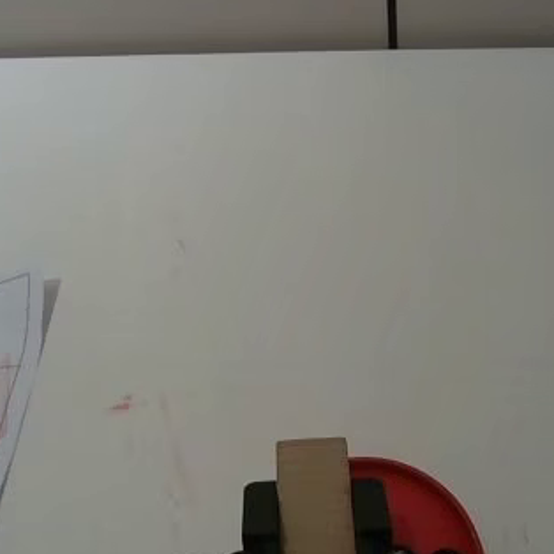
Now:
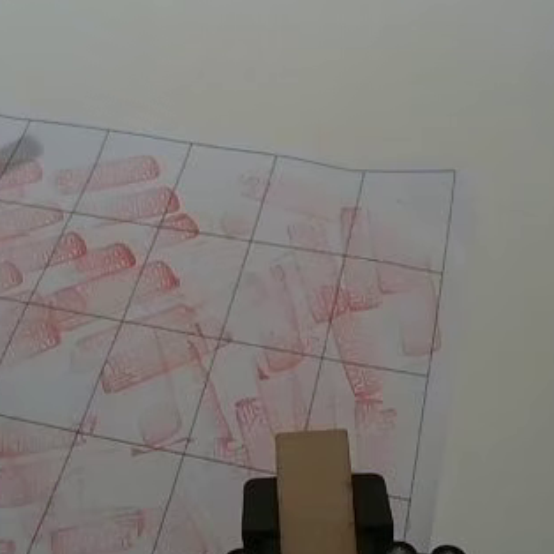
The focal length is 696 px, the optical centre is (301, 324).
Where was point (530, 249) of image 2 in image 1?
[98, 325]
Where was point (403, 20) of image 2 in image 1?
[12, 156]
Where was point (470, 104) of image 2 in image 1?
[60, 213]
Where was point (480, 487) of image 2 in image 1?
[25, 553]
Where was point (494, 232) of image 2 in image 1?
[69, 318]
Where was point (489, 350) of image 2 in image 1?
[50, 424]
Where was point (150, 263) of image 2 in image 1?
out of view
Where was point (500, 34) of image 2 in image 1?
[93, 147]
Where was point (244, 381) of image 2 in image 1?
out of view
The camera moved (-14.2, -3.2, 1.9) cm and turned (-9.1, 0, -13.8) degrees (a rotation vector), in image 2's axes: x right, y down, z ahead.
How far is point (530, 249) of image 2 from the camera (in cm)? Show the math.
Match in image 1: (98, 325)
Lens distortion: small
Corrected for the turn = (98, 325) rotated by (9.1, 0, 13.8) degrees = (113, 165)
Shift in x = 113 - 530 = -417 px
Pixels from centre = 113 - 301 = -188 px
Depth = (focal length × move right - pixels from centre × move ahead) / shift = (696 × (-14.2) - (-188) × 1.9) / (-417) = (-9883.2 - (-357.2)) / (-417) = -9526 / (-417) = 22.8 cm
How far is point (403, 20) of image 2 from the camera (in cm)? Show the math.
Match in image 1: (12, 156)
Lens distortion: small
Corrected for the turn = (12, 156) rotated by (9.1, 0, 13.8) degrees = (59, -36)
Shift in x = 59 - 403 = -344 px
Pixels from centre = 59 - 301 = -242 px
Depth = (focal length × move right - pixels from centre × move ahead) / shift = (696 × (-14.2) - (-242) × 1.9) / (-344) = (-9883.2 - (-459.8)) / (-344) = -9423.4 / (-344) = 27.4 cm
